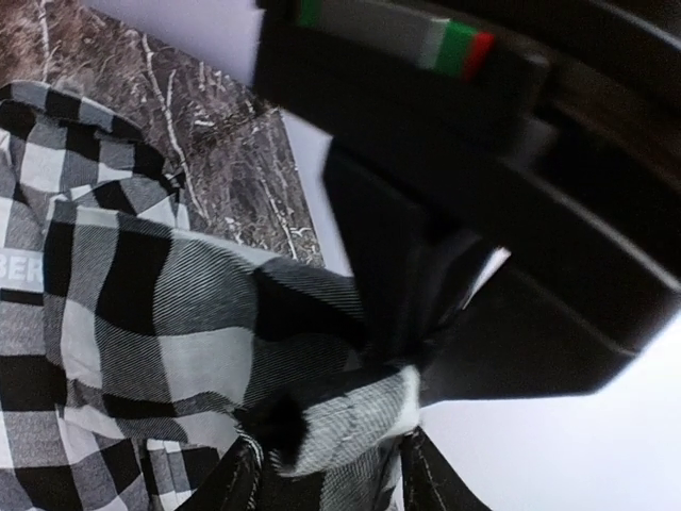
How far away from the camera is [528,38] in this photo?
0.03 m

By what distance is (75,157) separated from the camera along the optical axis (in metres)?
0.26

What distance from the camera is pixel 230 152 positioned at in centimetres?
50.6

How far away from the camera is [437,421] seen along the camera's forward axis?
0.61m

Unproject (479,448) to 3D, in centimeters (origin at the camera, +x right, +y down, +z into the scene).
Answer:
(27.7, 35.9, 57.7)

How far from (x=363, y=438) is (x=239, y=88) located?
2.106 ft

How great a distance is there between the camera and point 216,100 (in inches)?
20.12

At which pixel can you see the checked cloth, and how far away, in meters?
(351, 421), 0.058 meters

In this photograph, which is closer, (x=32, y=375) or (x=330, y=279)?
(x=330, y=279)

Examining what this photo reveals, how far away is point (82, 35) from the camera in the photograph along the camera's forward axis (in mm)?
297

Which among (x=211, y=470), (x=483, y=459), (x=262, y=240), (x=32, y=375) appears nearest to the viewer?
(x=32, y=375)

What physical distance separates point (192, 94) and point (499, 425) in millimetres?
743

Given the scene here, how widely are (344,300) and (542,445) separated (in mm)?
664

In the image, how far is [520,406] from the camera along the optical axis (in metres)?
0.55

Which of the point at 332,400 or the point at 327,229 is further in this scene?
the point at 327,229

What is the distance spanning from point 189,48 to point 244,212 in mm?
288

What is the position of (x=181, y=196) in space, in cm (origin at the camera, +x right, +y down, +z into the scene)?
(-16.9, -6.7, 38.4)

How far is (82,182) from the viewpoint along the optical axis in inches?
10.46
